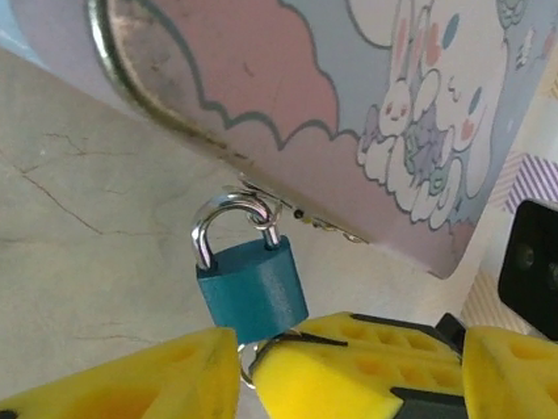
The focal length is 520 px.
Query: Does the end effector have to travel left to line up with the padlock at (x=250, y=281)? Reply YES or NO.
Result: YES
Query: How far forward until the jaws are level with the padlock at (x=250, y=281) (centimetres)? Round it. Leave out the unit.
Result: 3
